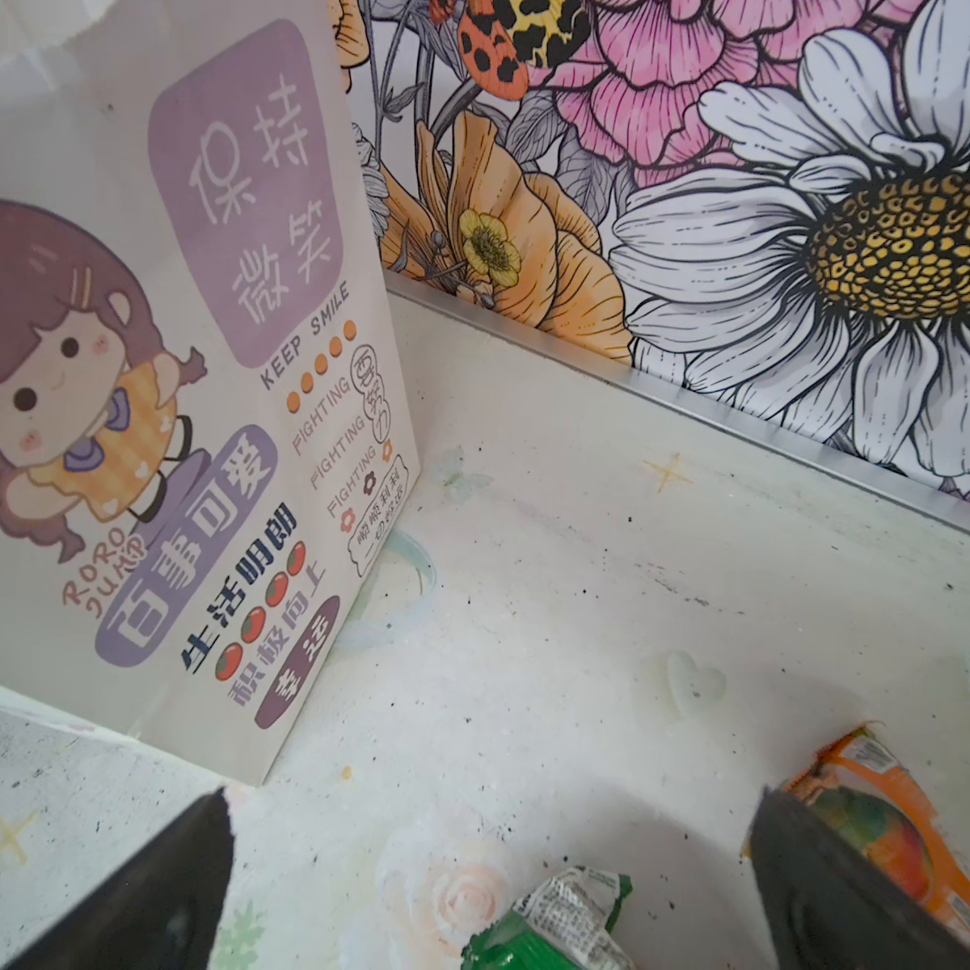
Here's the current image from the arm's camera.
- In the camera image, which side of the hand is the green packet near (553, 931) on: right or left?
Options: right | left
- right
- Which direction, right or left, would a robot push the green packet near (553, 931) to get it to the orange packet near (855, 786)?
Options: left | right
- right
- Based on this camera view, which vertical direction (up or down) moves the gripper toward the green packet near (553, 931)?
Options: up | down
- down
